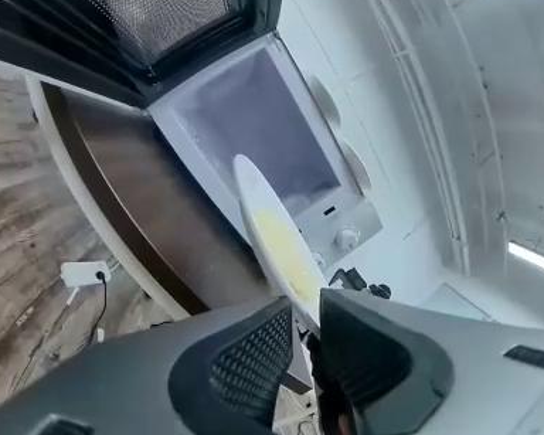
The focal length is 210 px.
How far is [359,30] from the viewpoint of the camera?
1809 millimetres

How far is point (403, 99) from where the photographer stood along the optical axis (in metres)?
2.17

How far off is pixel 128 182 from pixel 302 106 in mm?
265

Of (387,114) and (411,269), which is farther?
(411,269)

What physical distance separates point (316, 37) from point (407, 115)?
1.55 m

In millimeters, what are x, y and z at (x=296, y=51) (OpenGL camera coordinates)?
(215, 1806, -1911)

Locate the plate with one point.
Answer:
(275,227)

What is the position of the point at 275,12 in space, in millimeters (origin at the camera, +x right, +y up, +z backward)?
(-6, 256, -198)

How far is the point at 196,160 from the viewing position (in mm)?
325

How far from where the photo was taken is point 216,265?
0.29 meters

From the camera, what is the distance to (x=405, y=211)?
281.8cm

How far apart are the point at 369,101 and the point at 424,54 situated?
95.1 centimetres

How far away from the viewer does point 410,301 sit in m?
3.56

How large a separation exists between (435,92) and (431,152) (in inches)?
31.22

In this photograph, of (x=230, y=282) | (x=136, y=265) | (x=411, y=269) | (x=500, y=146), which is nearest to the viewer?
(x=136, y=265)

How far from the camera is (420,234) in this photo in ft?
9.91

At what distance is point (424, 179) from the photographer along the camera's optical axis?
2642 mm

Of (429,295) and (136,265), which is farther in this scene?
(429,295)
